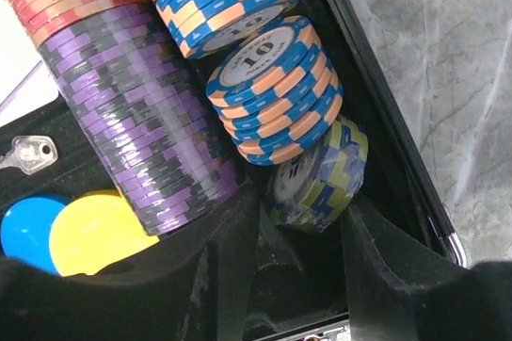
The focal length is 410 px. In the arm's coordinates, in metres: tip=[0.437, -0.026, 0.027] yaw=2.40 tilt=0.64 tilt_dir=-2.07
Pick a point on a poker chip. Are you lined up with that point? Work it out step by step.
Poker chip: pixel (316, 182)
Going straight down, the gripper lands at: (298, 191)
Error right in the picture ≈ 0.011 m
Error up in the picture ≈ 0.013 m
Picture right, in the arm's axes = (cos(yaw), sin(yaw)) = (cos(2.40), sin(2.40)) = (-0.737, 0.675)
Picture up, in the arm's axes = (-sin(yaw), cos(yaw)) = (-0.675, -0.737)
Move = error right × picture right + error up × picture up = 0.011 × (-0.737, 0.675) + 0.013 × (-0.675, -0.737) = (-0.017, -0.002) m
Target = tip + move = (0.437, -0.026) + (-0.017, -0.002) = (0.420, -0.028) m
Length of the move = √((-0.017)² + (-0.002)²) = 0.017 m
Lined up (within 0.02 m)? 0.017 < 0.02, so yes
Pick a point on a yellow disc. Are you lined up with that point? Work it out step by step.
Yellow disc: pixel (97, 235)
Going straight down, the gripper lands at: (298, 191)
Error right in the picture ≈ -0.082 m
Error up in the picture ≈ -0.023 m
Picture right, in the arm's axes = (cos(yaw), sin(yaw)) = (cos(2.40), sin(2.40)) = (-0.737, 0.675)
Picture up, in the arm's axes = (-sin(yaw), cos(yaw)) = (-0.675, -0.737)
Move = error right × picture right + error up × picture up = -0.082 × (-0.737, 0.675) + (-0.023) × (-0.675, -0.737) = (0.076, -0.038) m
Target = tip + move = (0.437, -0.026) + (0.076, -0.038) = (0.513, -0.064) m
Length of the move = √(0.076² + (-0.038)²) = 0.085 m
Lined up (within 0.02 m)? 0.085 ≥ 0.02, so no
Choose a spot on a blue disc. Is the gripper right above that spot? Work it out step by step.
Blue disc: pixel (28, 219)
Going straight down, the gripper lands at: (298, 191)
Error right in the picture ≈ -0.121 m
Error up in the picture ≈ -0.022 m
Picture right, in the arm's axes = (cos(yaw), sin(yaw)) = (cos(2.40), sin(2.40)) = (-0.737, 0.675)
Picture up, in the arm's axes = (-sin(yaw), cos(yaw)) = (-0.675, -0.737)
Move = error right × picture right + error up × picture up = -0.121 × (-0.737, 0.675) + (-0.022) × (-0.675, -0.737) = (0.104, -0.065) m
Target = tip + move = (0.437, -0.026) + (0.104, -0.065) = (0.541, -0.091) m
Length of the move = √(0.104² + (-0.065)²) = 0.123 m
Lined up (within 0.02 m)? 0.123 ≥ 0.02, so no
